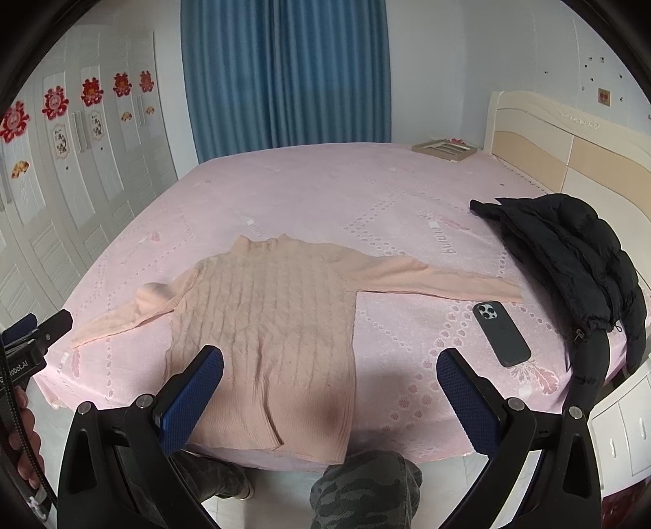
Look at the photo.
<question>Tell me which of the spot at [309, 295] and the spot at [391, 169] is more distant from the lens. Return JSON.</question>
<answer>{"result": "spot at [391, 169]"}</answer>
<question>Estimate how far from the lens the spot at [338, 73] is. [centimeters] Return JSON.</question>
<answer>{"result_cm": 168.0}</answer>
<question>What's the z-distance of the spot at [405, 486] from the camera in centimeters? Return JSON.</question>
<answer>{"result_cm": 20.6}</answer>
